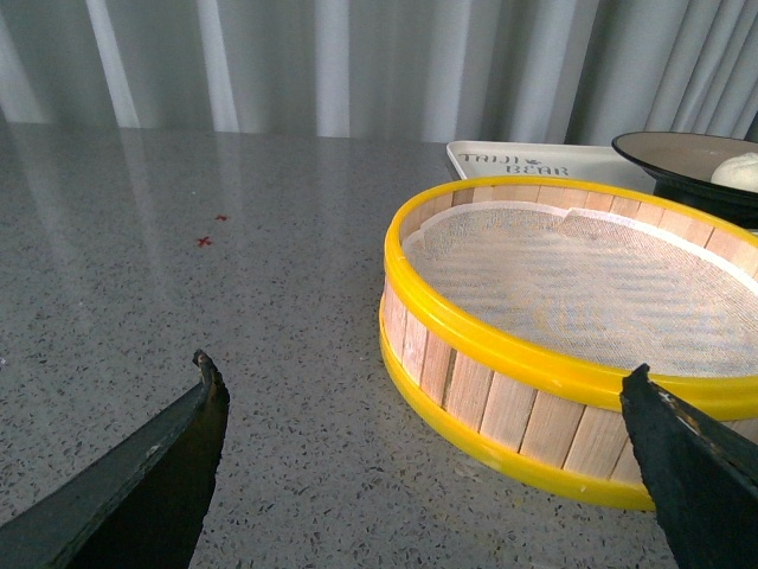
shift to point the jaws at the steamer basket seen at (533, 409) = 0.05 m right / 0.06 m down.
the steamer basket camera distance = 0.19 m.
